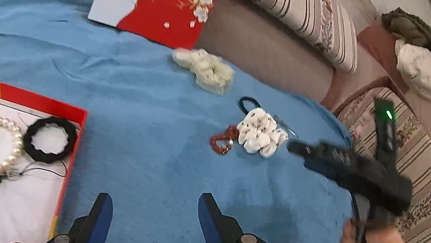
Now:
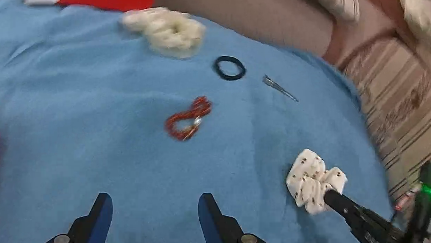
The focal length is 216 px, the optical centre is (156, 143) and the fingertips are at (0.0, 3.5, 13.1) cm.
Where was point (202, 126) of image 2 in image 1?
[233, 147]
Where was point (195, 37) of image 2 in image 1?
[227, 79]
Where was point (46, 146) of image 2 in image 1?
[128, 145]
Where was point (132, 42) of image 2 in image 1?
[182, 75]
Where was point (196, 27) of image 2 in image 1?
[228, 70]
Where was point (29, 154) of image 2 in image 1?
[113, 149]
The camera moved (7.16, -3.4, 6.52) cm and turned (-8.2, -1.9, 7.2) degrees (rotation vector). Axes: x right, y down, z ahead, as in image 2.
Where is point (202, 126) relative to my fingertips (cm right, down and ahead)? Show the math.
Match in image 1: (233, 147)
Lens distortion: too large to triangulate
Depth ≈ 23.4 cm
Right of the camera = (x − centre x) × depth ÷ focal length = (202 − 156) × 23.4 ÷ 216 = 5.0 cm
Down from the camera = (y − centre y) × depth ÷ focal length = (126 − 143) × 23.4 ÷ 216 = -1.8 cm
From the fingertips = (right, down, depth) − fingertips = (5.0, -1.8, 23.4) − (0.0, 3.5, 13.1) = (5.0, -5.3, 10.3) cm
Between the fingers? no
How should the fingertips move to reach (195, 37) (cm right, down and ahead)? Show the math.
Match in image 1: (227, 79)
Lens distortion: too large to triangulate
Depth ≈ 28.7 cm
Right of the camera ≈ 5.7 cm
Down from the camera ≈ -15.5 cm
From the fingertips = (right, down, depth) − fingertips = (5.7, -15.5, 28.7) − (0.0, 3.5, 13.1) = (5.7, -19.0, 15.6) cm
Between the fingers? no
